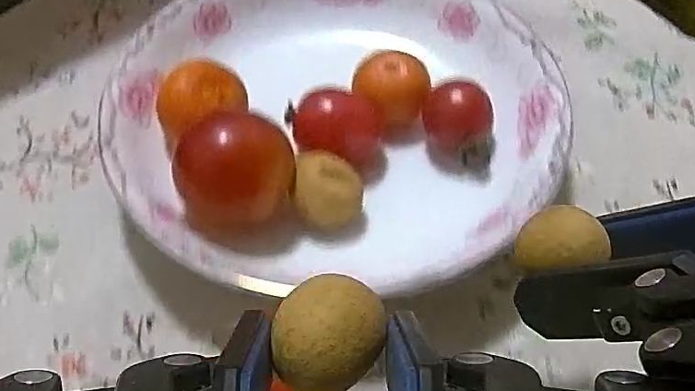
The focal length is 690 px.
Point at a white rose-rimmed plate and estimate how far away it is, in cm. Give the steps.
Position in the image: (536, 111)
Opposite edges: (99, 118), (571, 132)
Apparent size = sqrt((571 - 99)^2 + (132 - 118)^2) = 472 px
Actual size: about 17.9 cm
Depth = focal length * actual size / apparent size = 690 * 17.9 / 472 = 26.2 cm
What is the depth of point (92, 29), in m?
0.337
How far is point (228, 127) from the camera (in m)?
0.229
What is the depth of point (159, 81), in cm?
28.4
